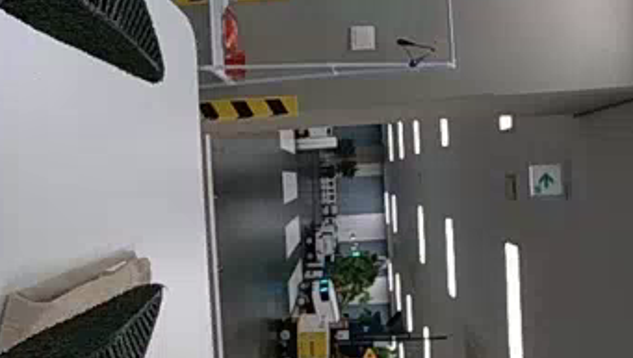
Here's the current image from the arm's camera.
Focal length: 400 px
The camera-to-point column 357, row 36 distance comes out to 212 cm.
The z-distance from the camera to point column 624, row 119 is 233 cm.
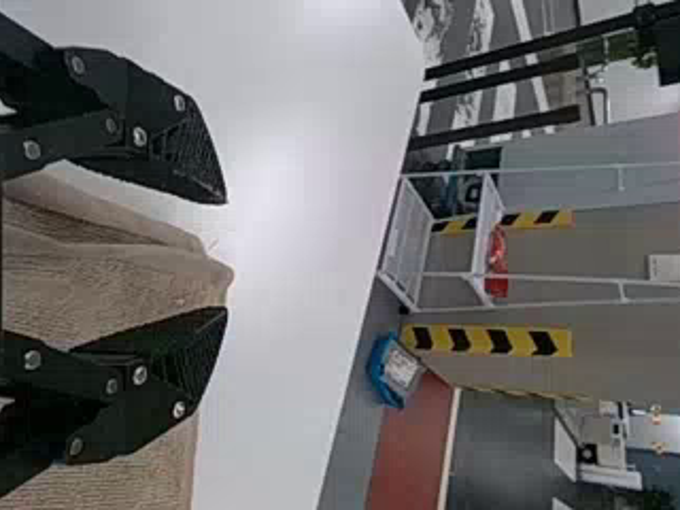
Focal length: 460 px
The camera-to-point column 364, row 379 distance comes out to 205 cm.
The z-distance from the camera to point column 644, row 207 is 193 cm.
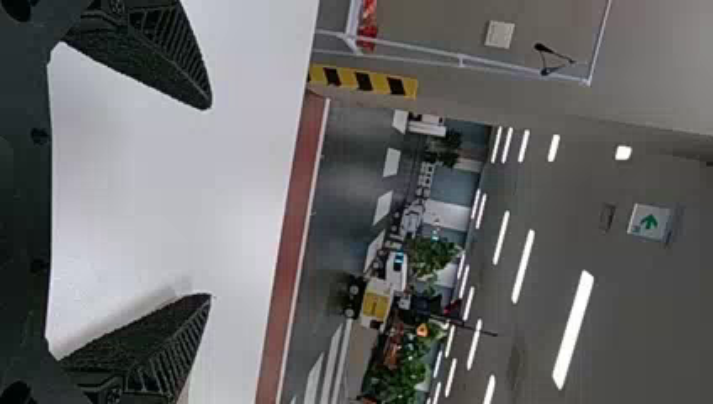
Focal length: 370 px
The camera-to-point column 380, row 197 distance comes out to 692 cm.
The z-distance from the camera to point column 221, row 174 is 39 cm.
